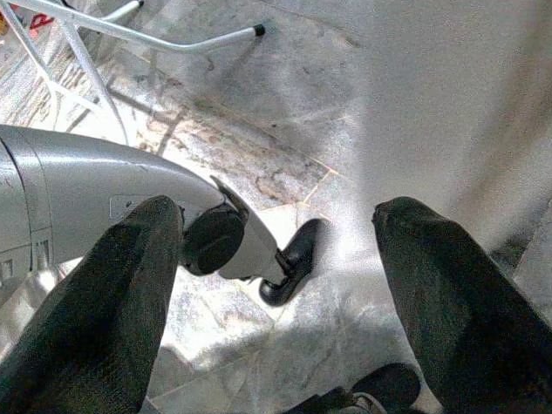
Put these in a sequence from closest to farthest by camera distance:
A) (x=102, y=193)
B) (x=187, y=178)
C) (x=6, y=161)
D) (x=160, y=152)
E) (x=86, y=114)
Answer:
(x=6, y=161) → (x=102, y=193) → (x=187, y=178) → (x=160, y=152) → (x=86, y=114)

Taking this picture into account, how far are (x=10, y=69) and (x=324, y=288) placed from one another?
1496 millimetres

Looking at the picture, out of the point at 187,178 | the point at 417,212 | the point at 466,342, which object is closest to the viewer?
the point at 466,342

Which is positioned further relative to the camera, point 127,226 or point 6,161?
point 6,161

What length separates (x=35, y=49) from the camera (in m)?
0.924

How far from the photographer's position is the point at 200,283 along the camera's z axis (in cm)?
76.6

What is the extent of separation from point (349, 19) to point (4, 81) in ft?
4.379

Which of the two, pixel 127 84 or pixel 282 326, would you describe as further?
pixel 127 84

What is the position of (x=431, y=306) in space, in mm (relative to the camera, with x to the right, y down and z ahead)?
(31, 20, 70)

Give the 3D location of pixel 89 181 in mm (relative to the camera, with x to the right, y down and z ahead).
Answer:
(-123, -17, 231)

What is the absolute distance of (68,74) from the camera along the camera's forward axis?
1.185 m

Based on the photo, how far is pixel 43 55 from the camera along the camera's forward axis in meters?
1.277

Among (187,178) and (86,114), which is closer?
(187,178)

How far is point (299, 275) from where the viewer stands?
2.197 ft

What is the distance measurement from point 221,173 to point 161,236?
755 millimetres

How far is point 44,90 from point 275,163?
98.3 cm

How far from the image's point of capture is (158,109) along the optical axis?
3.182 feet

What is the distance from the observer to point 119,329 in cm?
6.1

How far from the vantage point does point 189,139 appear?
0.892 metres

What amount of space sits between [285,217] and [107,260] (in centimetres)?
67.0

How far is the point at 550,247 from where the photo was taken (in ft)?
1.842

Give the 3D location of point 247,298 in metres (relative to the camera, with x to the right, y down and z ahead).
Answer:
(-0.058, 0.186, 0.717)

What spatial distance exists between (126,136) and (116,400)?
0.990m
